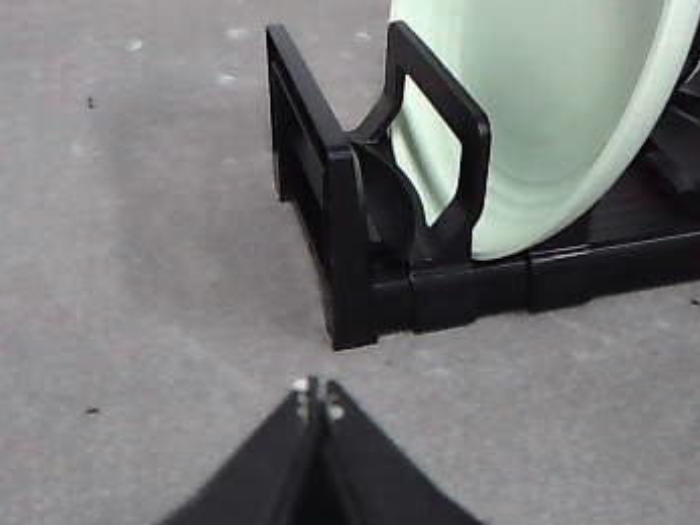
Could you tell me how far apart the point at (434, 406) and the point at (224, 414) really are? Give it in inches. Around 2.7 inches.
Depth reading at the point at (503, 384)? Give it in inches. Roughly 12.3 inches from the viewpoint.
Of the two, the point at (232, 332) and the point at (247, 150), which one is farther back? The point at (247, 150) is deeper.
